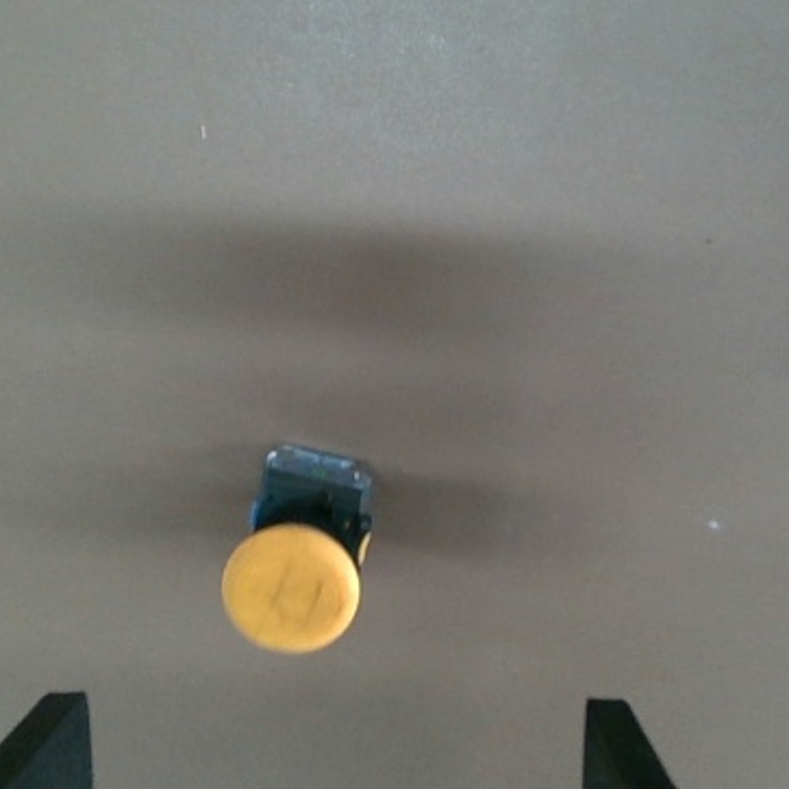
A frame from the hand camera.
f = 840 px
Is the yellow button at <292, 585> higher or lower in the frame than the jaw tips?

higher

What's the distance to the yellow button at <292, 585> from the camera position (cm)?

23.4 centimetres

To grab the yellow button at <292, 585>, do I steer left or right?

left

